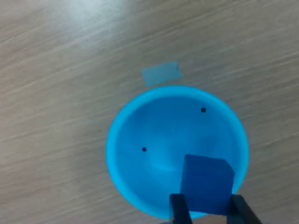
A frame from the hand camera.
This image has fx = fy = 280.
Relative to the camera, the spot at pixel column 49, row 20 sits at a depth of 25.8cm.
The dark-blue cube at column 206, row 185 lies at a distance from the light-blue cup at column 154, row 135 of about 12.0cm.
Taking the dark-blue cube at column 206, row 185 as the reference, the spot at pixel column 44, row 61 is farther away by 11.0cm.
The distance between the lens and the light-blue cup at column 154, row 135 is 27.1cm.
The distance from the camera to the spot at pixel column 214, row 64 is 25.8cm.
The spot at pixel column 49, row 20 and the spot at pixel column 224, row 47 are 15.8cm apart.
